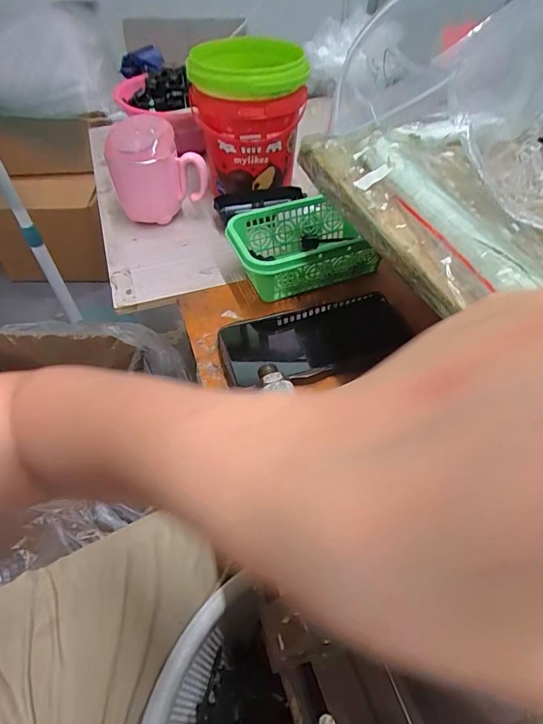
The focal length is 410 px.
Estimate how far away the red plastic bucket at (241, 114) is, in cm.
50.4
